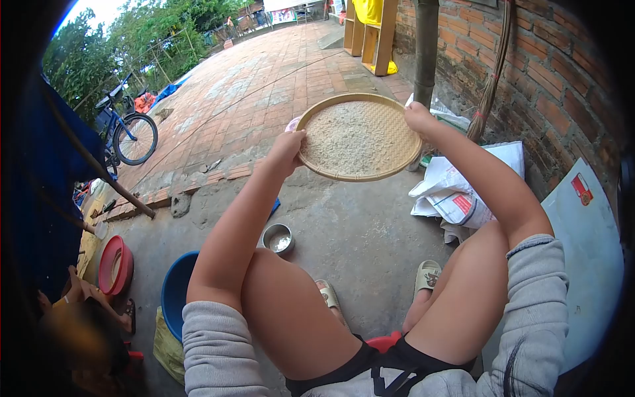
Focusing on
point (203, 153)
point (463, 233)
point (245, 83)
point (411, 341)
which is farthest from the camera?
point (245, 83)

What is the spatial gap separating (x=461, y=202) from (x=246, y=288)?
0.68m

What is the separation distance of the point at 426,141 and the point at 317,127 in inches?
9.34

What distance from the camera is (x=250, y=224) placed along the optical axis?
27.9cm

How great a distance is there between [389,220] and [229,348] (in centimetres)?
77.1

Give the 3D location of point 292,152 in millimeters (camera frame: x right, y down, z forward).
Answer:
(-55, -83, 367)

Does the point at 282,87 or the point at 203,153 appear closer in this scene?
the point at 203,153

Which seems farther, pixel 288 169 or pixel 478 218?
pixel 478 218

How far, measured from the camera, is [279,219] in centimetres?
90.9

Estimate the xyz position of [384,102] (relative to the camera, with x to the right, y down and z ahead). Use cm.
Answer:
(15.5, -23.4, 44.8)

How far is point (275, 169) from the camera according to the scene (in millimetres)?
328

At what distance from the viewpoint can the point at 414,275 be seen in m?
0.67

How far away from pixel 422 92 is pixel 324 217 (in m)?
0.64

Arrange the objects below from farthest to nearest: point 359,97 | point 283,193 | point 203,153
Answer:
point 203,153 > point 283,193 > point 359,97

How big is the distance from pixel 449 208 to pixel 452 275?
1.185ft

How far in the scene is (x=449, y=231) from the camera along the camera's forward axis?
26.30 inches

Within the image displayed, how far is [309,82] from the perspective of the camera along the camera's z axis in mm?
1623

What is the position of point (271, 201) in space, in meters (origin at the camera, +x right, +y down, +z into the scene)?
(-0.083, 0.007, 0.326)

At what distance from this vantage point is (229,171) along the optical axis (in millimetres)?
1040

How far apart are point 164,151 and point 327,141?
1.92 meters

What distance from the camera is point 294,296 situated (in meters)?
0.28

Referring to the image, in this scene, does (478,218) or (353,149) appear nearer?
(353,149)

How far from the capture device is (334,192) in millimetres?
950
